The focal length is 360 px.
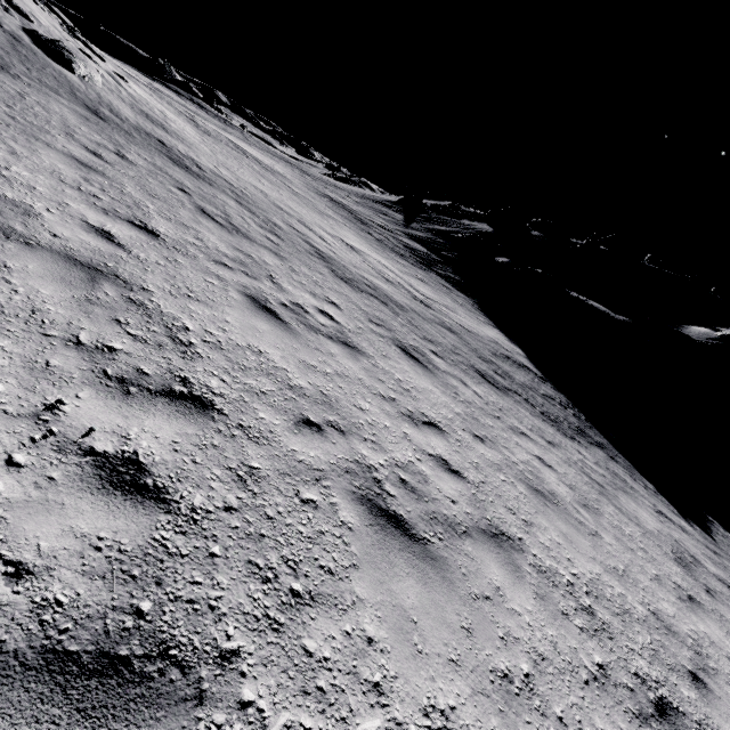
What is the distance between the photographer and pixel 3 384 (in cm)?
257

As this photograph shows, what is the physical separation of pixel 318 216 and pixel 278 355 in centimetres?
1832

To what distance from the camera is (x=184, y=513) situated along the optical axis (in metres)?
2.57

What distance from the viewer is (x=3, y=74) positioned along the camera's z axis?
26.6 feet

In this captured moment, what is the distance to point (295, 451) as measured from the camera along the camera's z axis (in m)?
3.78

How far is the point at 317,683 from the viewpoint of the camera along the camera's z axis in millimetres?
2201

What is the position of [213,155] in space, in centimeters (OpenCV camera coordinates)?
(-695, -962, 1678)

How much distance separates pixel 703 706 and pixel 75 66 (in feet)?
65.2

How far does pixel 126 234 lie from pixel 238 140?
39.1 meters

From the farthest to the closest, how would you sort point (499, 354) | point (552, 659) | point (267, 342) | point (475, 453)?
1. point (499, 354)
2. point (475, 453)
3. point (267, 342)
4. point (552, 659)

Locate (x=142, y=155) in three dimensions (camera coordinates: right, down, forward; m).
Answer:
(-5.93, -5.57, 9.71)

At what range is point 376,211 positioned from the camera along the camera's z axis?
40.6m

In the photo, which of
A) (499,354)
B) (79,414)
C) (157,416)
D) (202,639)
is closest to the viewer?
(202,639)

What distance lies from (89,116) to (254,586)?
12615 mm

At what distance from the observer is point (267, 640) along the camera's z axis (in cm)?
223

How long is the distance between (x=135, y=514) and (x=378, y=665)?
1.92 meters

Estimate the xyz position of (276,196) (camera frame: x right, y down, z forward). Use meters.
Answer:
(-4.36, -8.30, 18.00)

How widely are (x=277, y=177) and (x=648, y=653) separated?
2763 cm

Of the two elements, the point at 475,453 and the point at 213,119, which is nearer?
the point at 475,453

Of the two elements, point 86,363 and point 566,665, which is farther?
point 566,665

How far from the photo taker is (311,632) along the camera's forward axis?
2420 millimetres

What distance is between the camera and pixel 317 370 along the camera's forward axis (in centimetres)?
556

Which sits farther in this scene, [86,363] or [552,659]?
[552,659]
